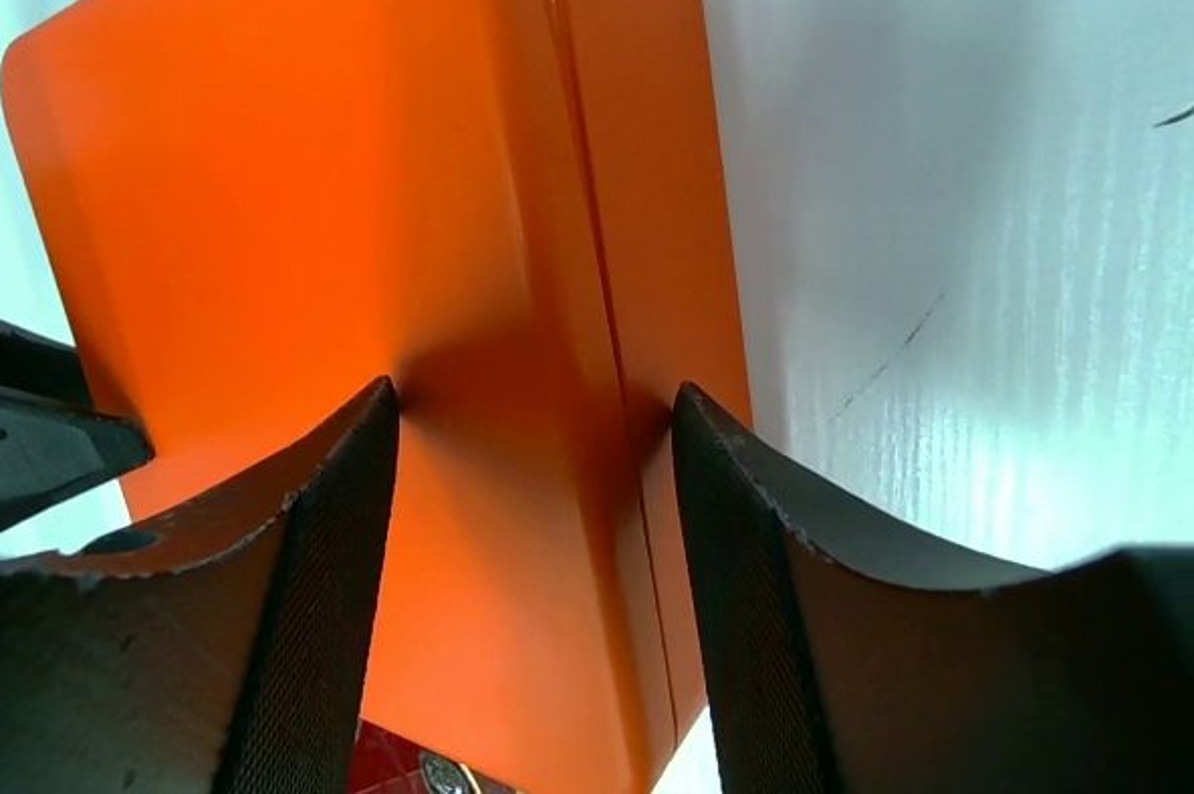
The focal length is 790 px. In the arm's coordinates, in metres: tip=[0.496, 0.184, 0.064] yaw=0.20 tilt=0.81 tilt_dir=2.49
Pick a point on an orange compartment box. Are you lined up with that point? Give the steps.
Orange compartment box: pixel (384, 127)
Spot straight below the gripper: (536, 404)
Offset right in the image ≈ -0.018 m
Offset up in the image ≈ 0.051 m
Image right, in the arm's axes = (cos(yaw), sin(yaw)) = (cos(0.20), sin(0.20)) = (0.980, 0.199)
Image up, in the arm's axes = (-sin(yaw), cos(yaw)) = (-0.199, 0.980)
Move = offset right × image right + offset up × image up = -0.018 × (0.980, 0.199) + 0.051 × (-0.199, 0.980) = (-0.028, 0.046) m
New position = tip + move = (0.496, 0.184) + (-0.028, 0.046) = (0.468, 0.230) m
Length of the move = √((-0.028)² + 0.046²) = 0.054 m
Lined up (within 0.02 m)? 0.054 ≥ 0.02, so no
